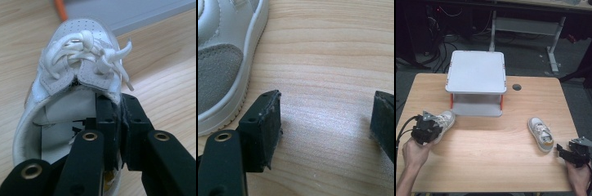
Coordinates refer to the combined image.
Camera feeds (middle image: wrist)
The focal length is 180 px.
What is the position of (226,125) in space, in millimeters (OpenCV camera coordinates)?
(-41, 16, 109)

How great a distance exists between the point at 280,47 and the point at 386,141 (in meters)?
0.103

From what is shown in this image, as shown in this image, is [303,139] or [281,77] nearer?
[303,139]

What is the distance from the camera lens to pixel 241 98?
0.112 metres

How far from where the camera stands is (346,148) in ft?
0.330

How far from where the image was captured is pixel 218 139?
65 mm

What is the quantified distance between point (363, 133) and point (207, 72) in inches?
3.51

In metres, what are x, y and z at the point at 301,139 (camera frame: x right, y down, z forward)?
(0.003, 0.025, 0.105)

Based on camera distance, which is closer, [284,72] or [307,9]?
[284,72]

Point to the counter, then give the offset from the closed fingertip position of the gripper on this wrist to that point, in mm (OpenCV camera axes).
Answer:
[351, 49], offset (25, -45, 25)

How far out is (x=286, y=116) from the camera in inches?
4.45

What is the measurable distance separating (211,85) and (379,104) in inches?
3.16

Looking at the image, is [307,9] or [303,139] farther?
[307,9]

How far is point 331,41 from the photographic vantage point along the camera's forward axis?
0.464 ft

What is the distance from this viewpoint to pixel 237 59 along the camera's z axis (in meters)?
0.101

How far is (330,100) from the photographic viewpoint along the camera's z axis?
116 millimetres

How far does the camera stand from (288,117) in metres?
0.113

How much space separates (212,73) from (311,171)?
7.0cm
